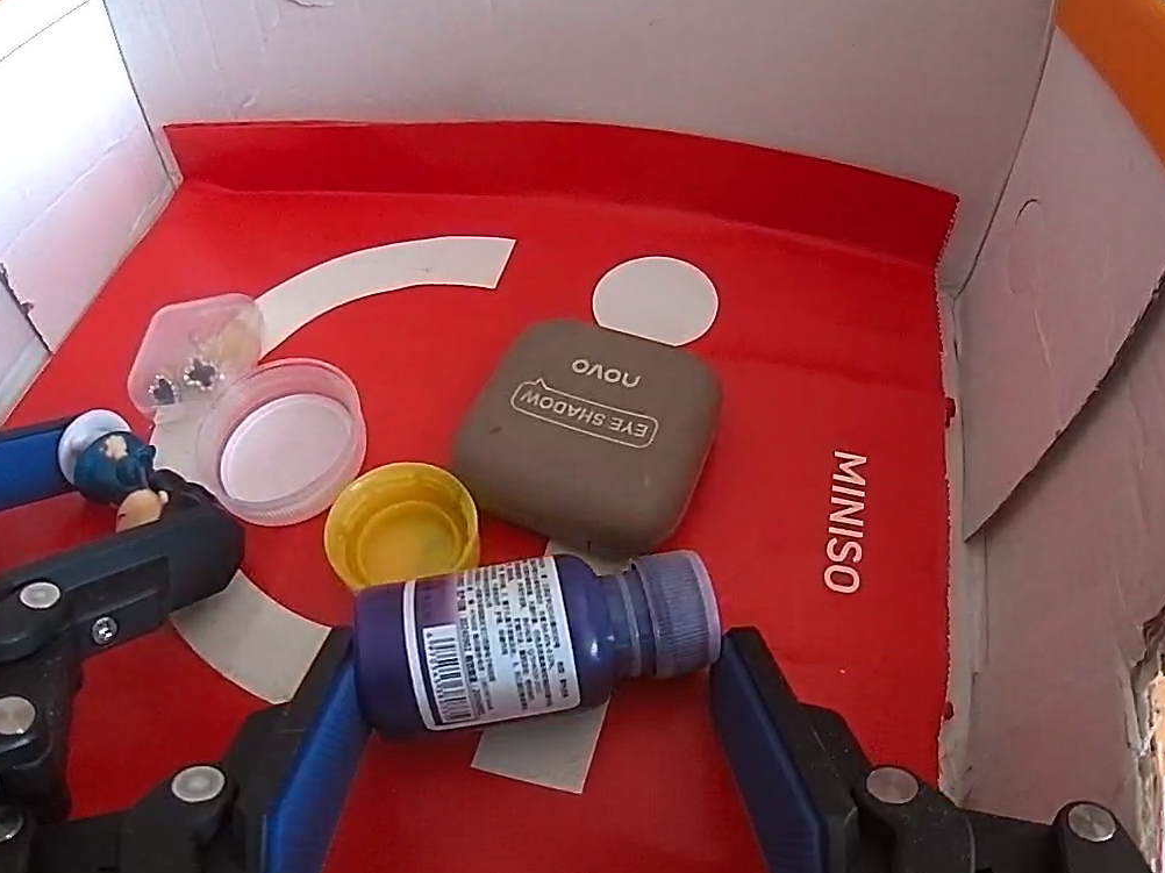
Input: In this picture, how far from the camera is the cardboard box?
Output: 0.091 metres
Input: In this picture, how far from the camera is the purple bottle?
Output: 0.109 metres
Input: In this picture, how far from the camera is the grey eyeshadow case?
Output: 0.139 metres
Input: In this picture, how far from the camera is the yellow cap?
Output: 0.142 metres
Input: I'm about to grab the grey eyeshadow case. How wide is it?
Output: 0.048 metres
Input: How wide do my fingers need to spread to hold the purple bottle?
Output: 0.025 metres
